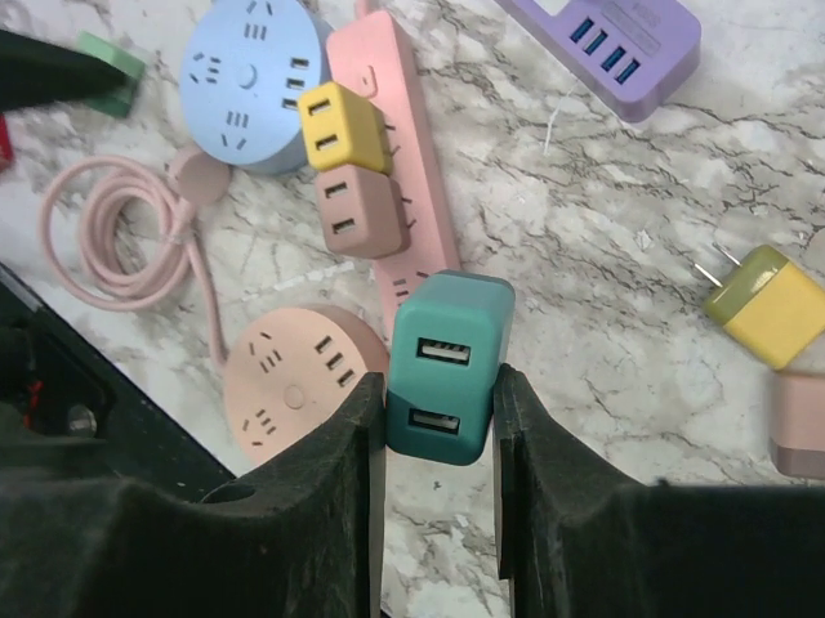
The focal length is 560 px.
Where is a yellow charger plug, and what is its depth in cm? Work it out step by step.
Location: (768, 305)
Opposite edges: (728, 333), (790, 263)
Size in the image = √((790 − 728)² + (333 − 263)²) = 94 px
Real size ≈ 4.1 cm
Depth = focal length × real size ÷ size in the image = 560 × 4.1 ÷ 94 = 24.4 cm
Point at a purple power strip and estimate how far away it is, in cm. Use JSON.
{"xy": [624, 41], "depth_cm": 26.3}
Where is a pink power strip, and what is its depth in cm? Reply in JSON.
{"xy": [369, 50], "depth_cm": 31.1}
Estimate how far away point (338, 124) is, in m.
0.266
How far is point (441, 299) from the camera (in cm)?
13.3
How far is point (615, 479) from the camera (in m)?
0.078
